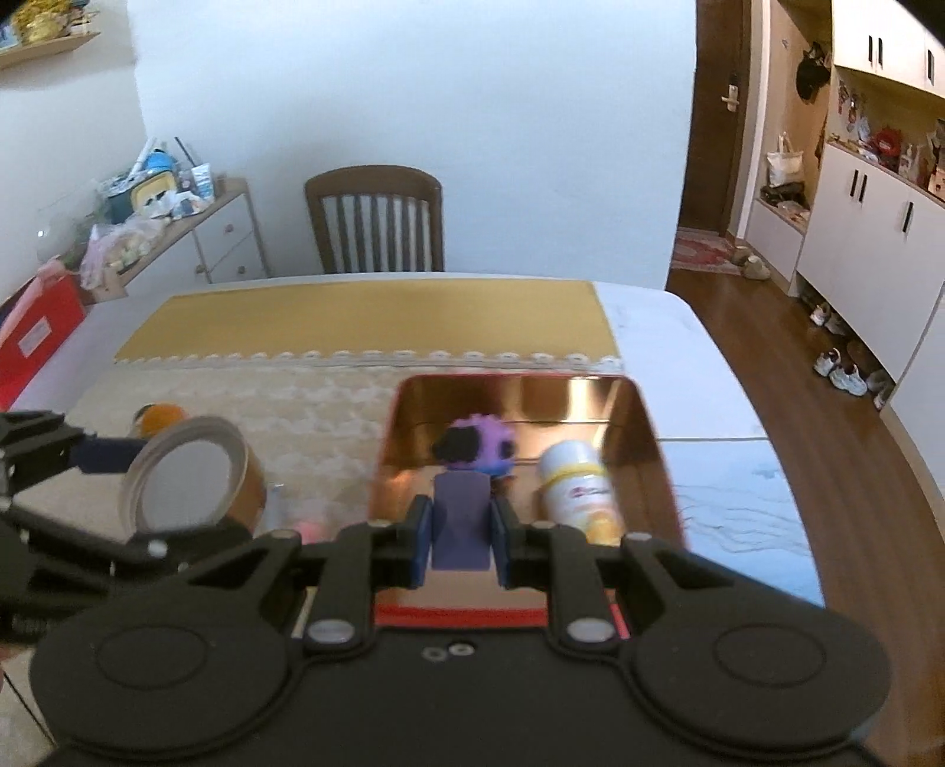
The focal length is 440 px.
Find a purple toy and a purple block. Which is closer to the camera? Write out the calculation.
Purple toy: at (477, 443), depth ~ 28.9 cm
Purple block: at (460, 494), depth ~ 13.4 cm
Depths: 13.4 < 28.9
Closer to the camera: purple block
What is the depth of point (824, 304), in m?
1.71
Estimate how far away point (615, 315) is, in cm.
49.3
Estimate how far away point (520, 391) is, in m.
0.34
